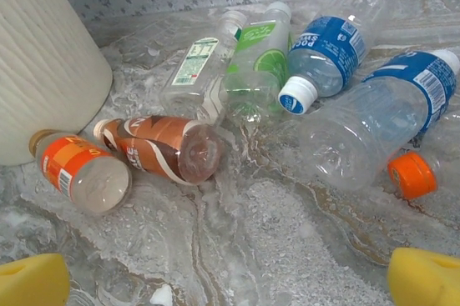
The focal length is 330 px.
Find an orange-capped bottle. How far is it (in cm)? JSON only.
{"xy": [452, 159], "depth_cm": 24.6}
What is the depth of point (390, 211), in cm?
24.4
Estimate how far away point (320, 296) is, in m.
0.23
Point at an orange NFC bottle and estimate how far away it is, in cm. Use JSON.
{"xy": [79, 168], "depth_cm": 29.3}
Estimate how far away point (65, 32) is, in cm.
39.1
